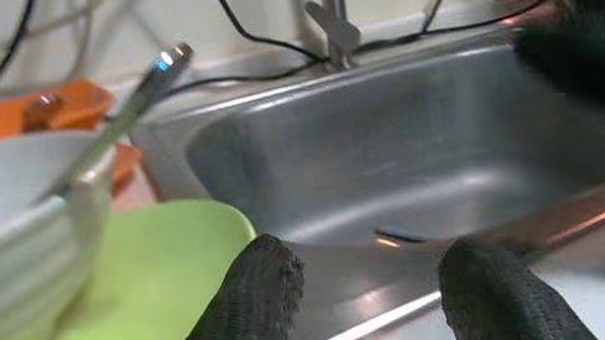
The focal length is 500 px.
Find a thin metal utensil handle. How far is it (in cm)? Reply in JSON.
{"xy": [181, 51], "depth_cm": 15.2}
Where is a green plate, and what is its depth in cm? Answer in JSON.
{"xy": [120, 327], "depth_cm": 19.2}
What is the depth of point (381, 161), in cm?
63.1
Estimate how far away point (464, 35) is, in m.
0.696
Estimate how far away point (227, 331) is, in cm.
6.9
